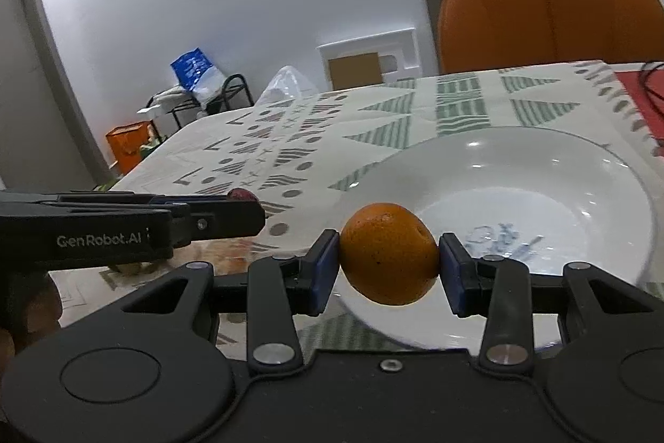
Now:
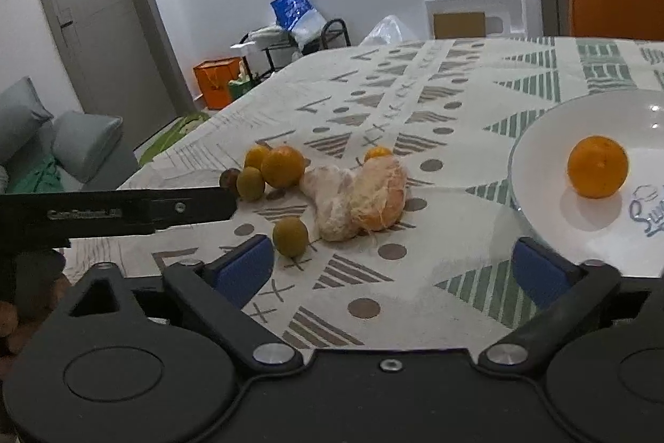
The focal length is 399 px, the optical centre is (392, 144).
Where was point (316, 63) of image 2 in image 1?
[198, 130]
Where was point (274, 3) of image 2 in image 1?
[174, 64]
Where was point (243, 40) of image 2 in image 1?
[149, 104]
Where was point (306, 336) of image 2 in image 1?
hidden
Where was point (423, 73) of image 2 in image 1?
[285, 134]
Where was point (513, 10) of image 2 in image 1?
[406, 47]
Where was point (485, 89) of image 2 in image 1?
[336, 146]
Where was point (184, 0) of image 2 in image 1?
[91, 66]
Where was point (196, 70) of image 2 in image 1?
[109, 137]
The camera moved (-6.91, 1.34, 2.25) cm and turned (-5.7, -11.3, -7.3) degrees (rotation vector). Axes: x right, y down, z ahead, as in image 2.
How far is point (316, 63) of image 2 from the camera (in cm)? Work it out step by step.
In image 1: (198, 130)
Lens distortion: too large to triangulate
Depth by eye ≈ 63.0 cm
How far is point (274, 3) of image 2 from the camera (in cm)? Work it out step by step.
In image 1: (174, 64)
Lens distortion: too large to triangulate
Depth by eye ≈ 183.7 cm
